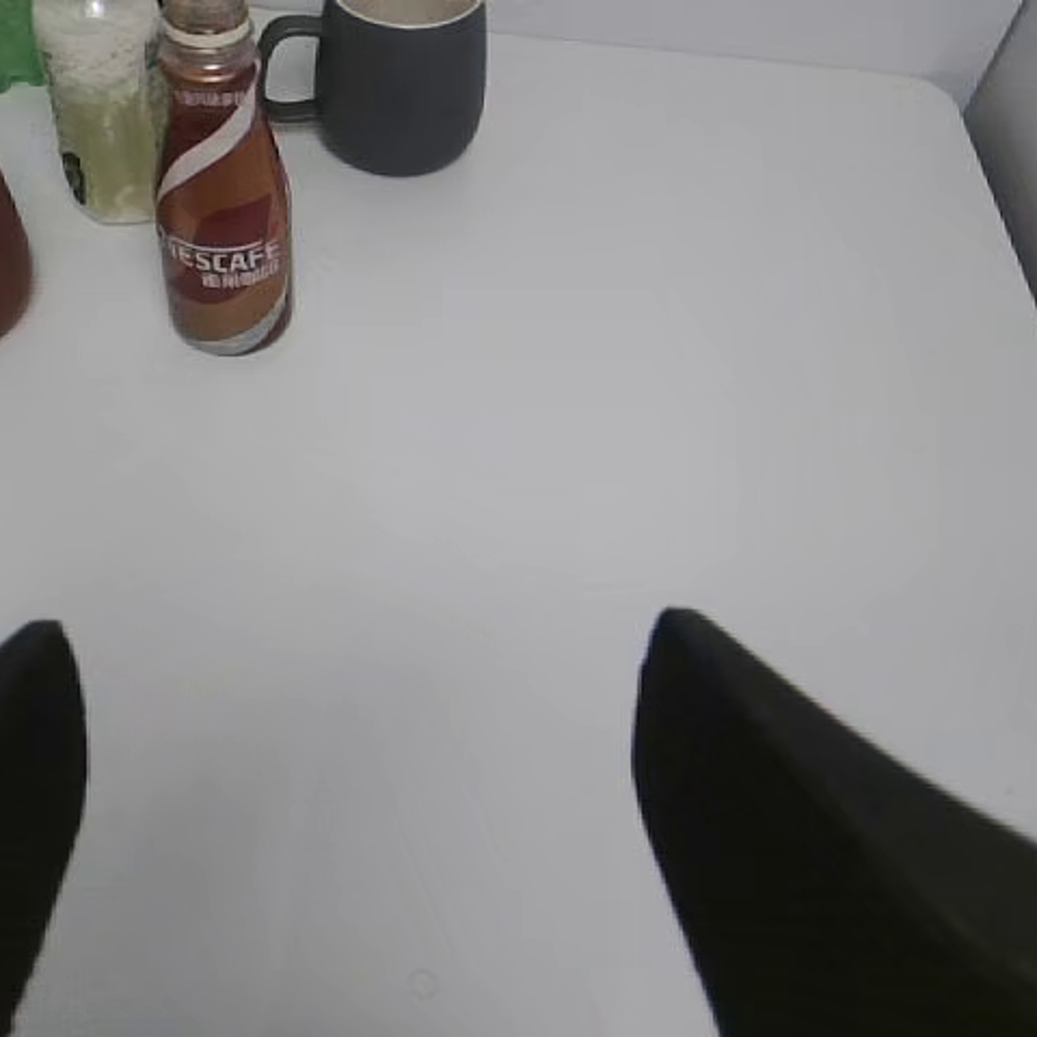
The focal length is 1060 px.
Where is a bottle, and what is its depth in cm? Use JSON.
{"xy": [223, 182], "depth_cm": 41.2}
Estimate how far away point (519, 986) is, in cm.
32.7
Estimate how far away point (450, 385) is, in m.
0.471
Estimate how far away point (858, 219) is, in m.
0.548
